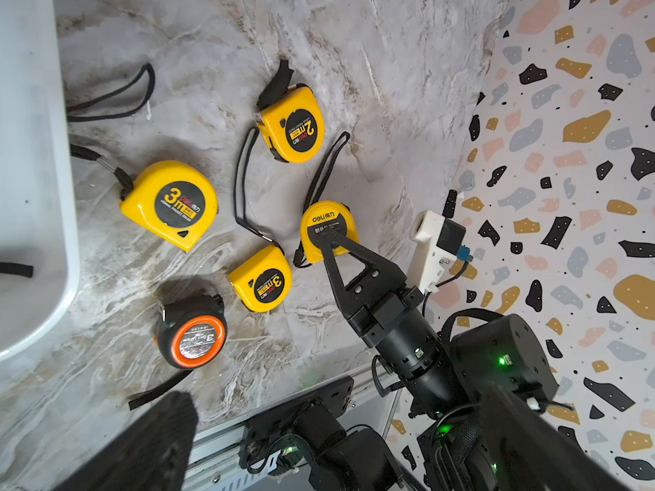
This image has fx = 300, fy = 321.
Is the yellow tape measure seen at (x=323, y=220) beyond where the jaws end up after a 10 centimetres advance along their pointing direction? Yes
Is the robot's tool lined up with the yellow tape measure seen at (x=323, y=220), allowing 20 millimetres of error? No
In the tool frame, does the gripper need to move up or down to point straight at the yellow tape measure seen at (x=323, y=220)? Down
